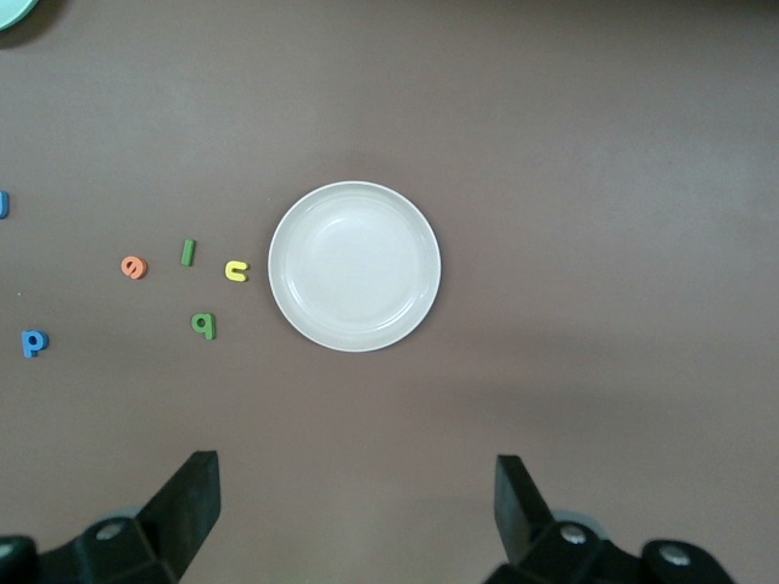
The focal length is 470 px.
<question>What's the forward offset of the plate seen at (356, 256) from the fingertips along the tool axis? A rough figure will do. Spell it out.</question>
<answer>forty-one centimetres</answer>
<question>Gripper aimed at the plate seen at (356, 256), within 4 centimetres? (yes/no)</question>
<answer>no</answer>
